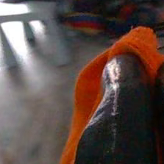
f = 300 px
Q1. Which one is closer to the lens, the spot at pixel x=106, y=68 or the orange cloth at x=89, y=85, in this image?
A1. The spot at pixel x=106, y=68

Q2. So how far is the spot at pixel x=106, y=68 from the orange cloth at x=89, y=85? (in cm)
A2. Approximately 3.4 centimeters

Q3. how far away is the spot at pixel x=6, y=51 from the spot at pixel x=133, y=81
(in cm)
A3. Approximately 134.4 centimeters

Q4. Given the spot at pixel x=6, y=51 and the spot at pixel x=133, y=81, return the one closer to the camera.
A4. The spot at pixel x=133, y=81

